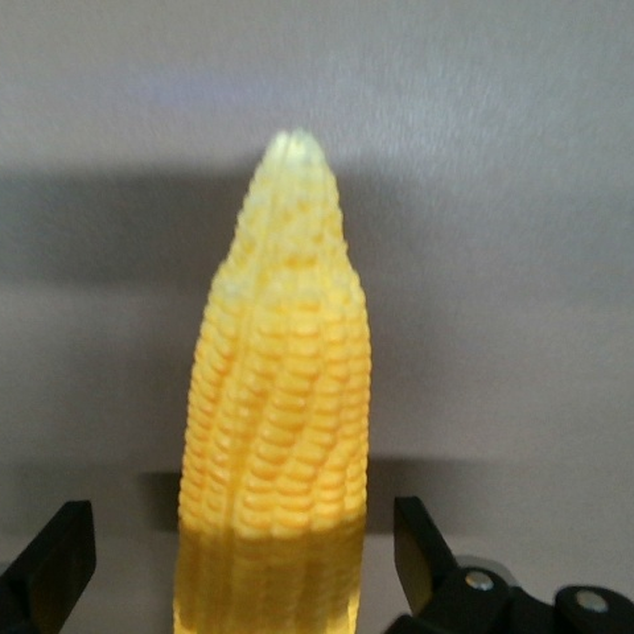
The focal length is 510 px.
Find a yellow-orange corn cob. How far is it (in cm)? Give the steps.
Location: (274, 465)
Edge pixels: (191, 380), (368, 390)
Span in the image = sqrt((368 - 191)**2 + (390 - 380)**2) = 177 px
Actual span ~ 4.0 cm
Distance from the camera = focal length * actual span / span in the image = 510 * 4.0 / 177 = 11.5 cm
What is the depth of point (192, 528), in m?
0.122
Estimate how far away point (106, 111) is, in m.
0.129
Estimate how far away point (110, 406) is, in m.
0.150
